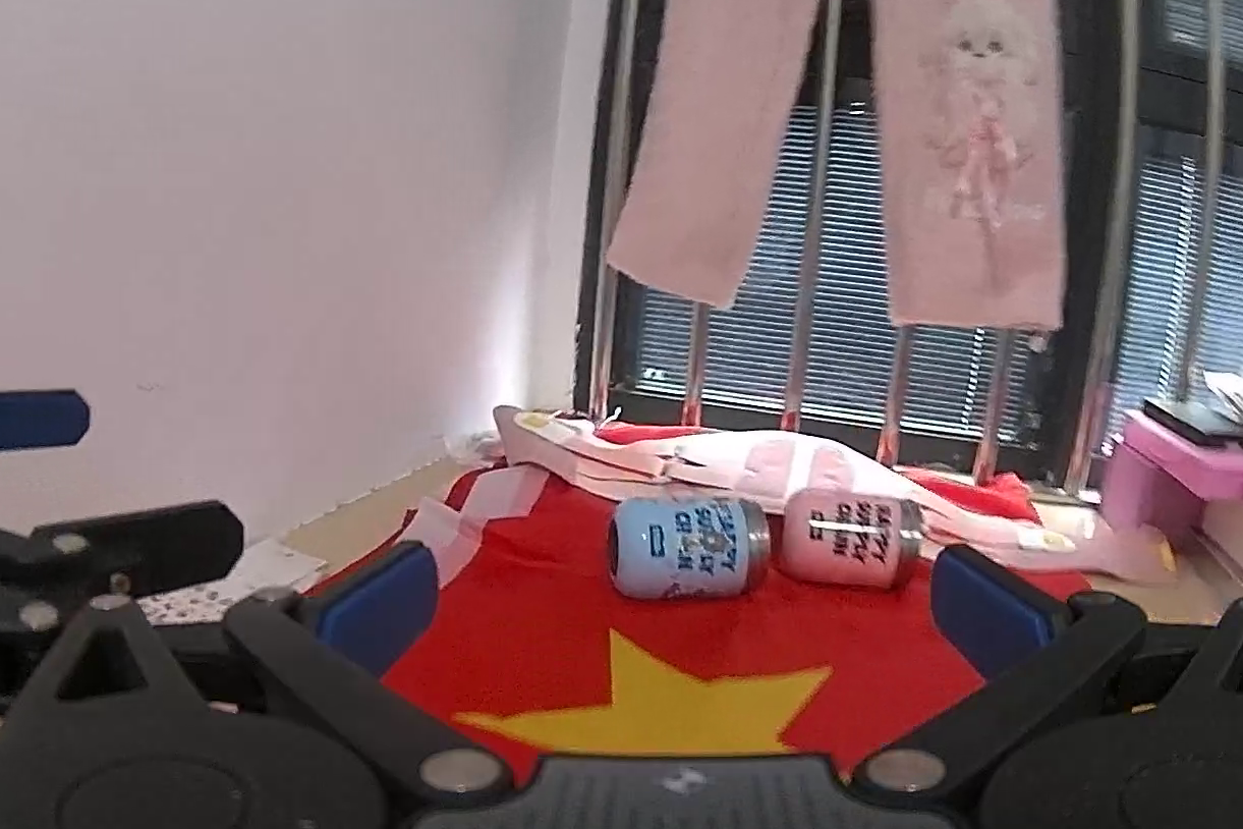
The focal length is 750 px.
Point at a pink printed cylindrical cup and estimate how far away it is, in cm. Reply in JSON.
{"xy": [850, 539], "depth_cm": 61.0}
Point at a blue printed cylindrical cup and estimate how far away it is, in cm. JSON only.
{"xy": [687, 549], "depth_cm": 56.6}
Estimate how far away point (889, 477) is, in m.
0.864
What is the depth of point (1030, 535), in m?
0.767
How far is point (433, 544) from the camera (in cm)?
61.1
